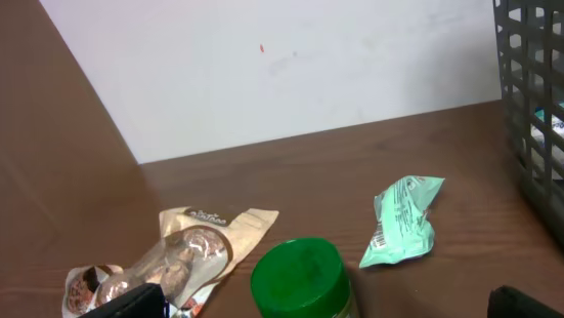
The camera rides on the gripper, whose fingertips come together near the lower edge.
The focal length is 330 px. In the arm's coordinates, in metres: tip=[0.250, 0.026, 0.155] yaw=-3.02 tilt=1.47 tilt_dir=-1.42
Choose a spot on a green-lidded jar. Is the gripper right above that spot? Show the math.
Green-lidded jar: at (301, 291)
Going straight down, the gripper lands: below the image
Gap right in the image ~ -0.035 m
Gap up in the image ~ 0.082 m
Image right, in the arm's axes = (cos(yaw), sin(yaw)) = (cos(-3.02), sin(-3.02)) = (-0.993, -0.121)
Image up, in the arm's axes = (-sin(yaw), cos(yaw)) = (0.121, -0.993)
Move = gap right * image right + gap up * image up = -0.035 * (-0.993, -0.121) + 0.082 * (0.121, -0.993) = (0.045, -0.077) m
Goal = tip + move = (0.250, 0.026) + (0.045, -0.077) = (0.295, -0.051) m
Length of the move = sqrt(0.045**2 + (-0.077)**2) = 0.089 m
Lined up (within 0.02 m)? 0.089 >= 0.02, so no
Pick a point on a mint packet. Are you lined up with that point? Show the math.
Mint packet: at (401, 239)
Going straight down, the gripper lands: below the image
Gap right in the image ~ 0.038 m
Gap up in the image ~ 0.161 m
Image right, in the arm's axes = (cos(yaw), sin(yaw)) = (cos(-3.02), sin(-3.02)) = (-0.993, -0.121)
Image up, in the arm's axes = (-sin(yaw), cos(yaw)) = (0.121, -0.993)
Move = gap right * image right + gap up * image up = 0.038 * (-0.993, -0.121) + 0.161 * (0.121, -0.993) = (-0.018, -0.164) m
Goal = tip + move = (0.250, 0.026) + (-0.018, -0.164) = (0.232, -0.138) m
Length of the move = sqrt((-0.018)**2 + (-0.164)**2) = 0.165 m
Lined up (within 0.02 m)? 0.165 >= 0.02, so no
